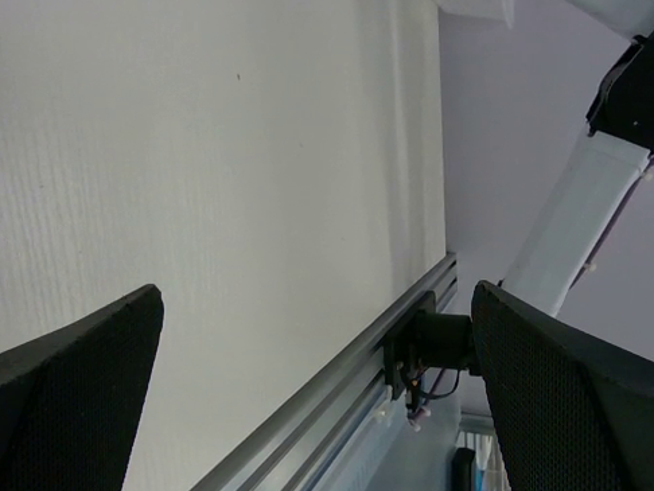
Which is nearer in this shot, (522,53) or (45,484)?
(45,484)

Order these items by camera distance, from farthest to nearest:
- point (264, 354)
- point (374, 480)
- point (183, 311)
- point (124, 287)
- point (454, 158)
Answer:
point (454, 158) → point (374, 480) → point (264, 354) → point (183, 311) → point (124, 287)

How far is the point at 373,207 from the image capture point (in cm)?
50.8

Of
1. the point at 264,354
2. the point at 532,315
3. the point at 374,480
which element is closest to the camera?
the point at 532,315

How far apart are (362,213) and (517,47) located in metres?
0.491

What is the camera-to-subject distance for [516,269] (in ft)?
1.712

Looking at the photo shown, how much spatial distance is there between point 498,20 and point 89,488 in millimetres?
858

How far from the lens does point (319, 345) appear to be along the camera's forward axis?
1.306ft

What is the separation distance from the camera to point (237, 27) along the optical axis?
0.290 m

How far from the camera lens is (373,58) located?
0.503 m

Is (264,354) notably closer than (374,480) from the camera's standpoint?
Yes

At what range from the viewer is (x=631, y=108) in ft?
1.419

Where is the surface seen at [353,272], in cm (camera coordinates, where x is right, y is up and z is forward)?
(2.3, -2.3, 46.0)

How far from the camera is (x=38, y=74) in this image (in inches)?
7.01

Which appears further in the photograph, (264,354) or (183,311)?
(264,354)

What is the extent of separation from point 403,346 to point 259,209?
303mm

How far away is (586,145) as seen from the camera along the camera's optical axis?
46.6 centimetres

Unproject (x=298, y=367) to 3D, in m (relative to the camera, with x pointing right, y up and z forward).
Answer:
(-0.020, -0.085, 0.367)

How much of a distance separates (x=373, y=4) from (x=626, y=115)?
24.8cm

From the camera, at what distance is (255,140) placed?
30.9 cm

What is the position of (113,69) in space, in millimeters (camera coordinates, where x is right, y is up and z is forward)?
(-86, 71, 209)

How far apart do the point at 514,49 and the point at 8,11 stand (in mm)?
776

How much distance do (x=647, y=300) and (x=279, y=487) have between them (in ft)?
2.247
